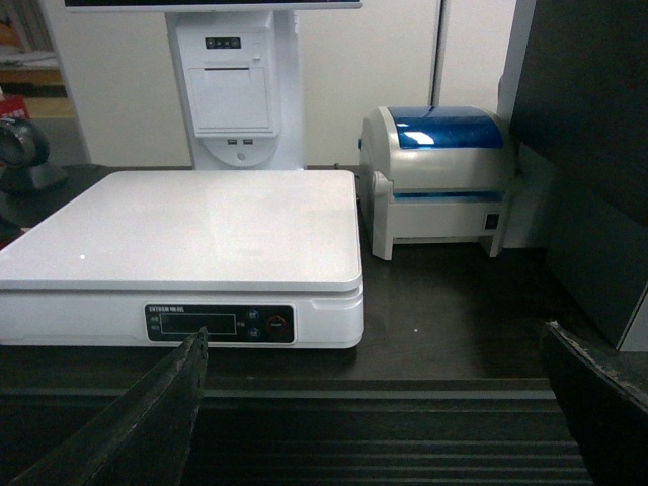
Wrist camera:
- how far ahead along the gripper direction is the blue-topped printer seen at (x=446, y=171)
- around 38.6 centimeters
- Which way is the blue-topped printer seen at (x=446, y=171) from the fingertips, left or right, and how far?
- 11.8 centimeters to the right
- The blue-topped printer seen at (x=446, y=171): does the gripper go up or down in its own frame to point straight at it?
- down
